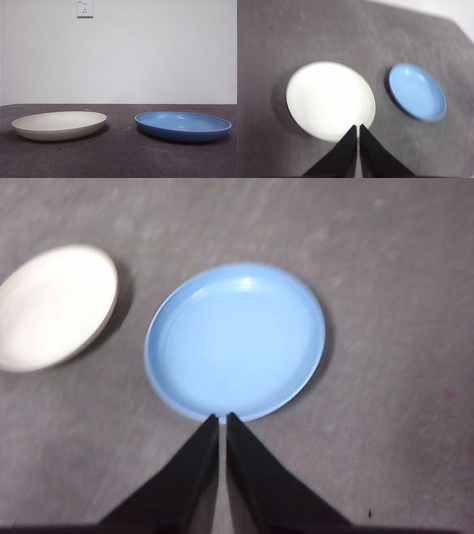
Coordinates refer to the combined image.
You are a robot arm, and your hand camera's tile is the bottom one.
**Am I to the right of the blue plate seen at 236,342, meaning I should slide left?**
nope

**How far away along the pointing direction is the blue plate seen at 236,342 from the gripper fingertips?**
around 11.1 inches

